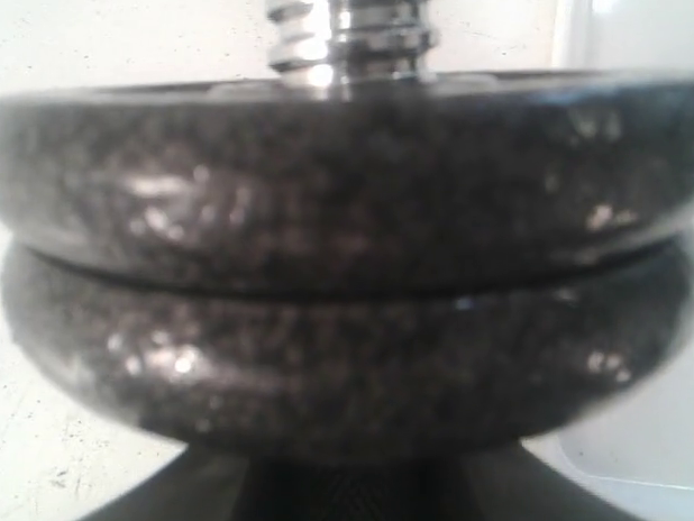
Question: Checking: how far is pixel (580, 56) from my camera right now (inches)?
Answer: About 10.2 inches

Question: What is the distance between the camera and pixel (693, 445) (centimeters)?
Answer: About 21.7 centimeters

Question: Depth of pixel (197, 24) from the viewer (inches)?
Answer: About 9.2 inches

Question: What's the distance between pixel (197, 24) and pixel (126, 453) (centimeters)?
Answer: About 17.2 centimeters

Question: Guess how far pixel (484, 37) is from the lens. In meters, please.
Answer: About 0.252 meters

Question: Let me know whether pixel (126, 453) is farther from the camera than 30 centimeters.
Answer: Nope

